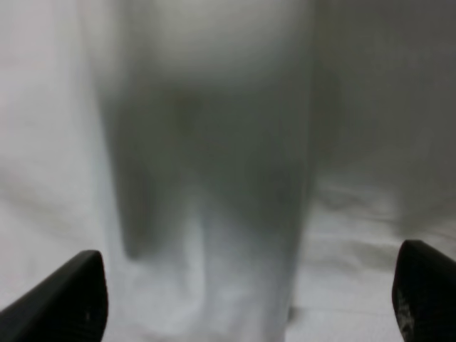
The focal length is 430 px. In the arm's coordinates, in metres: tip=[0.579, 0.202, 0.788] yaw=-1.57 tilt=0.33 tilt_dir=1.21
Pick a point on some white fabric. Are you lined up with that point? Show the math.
White fabric: at (382, 125)
Where the gripper would land: (243, 278)
Offset right in the picture ≈ 0.034 m
Offset up in the picture ≈ 0.046 m
Picture right, in the arm's axes = (cos(yaw), sin(yaw)) = (cos(-1.57), sin(-1.57)) = (0.001, -1.000)
Picture up, in the arm's axes = (-sin(yaw), cos(yaw)) = (1.000, 0.001)
Move = offset right × picture right + offset up × picture up = 0.034 × (0.001, -1.000) + 0.046 × (1.000, 0.001) = (0.046, -0.034) m
Goal = tip + move = (0.579, 0.202) + (0.046, -0.034) = (0.625, 0.168) m
Distance to move = √(0.046² + (-0.034)²) = 0.057 m
Lined up (within 0.02 m)? 0.057 ≥ 0.02, so no
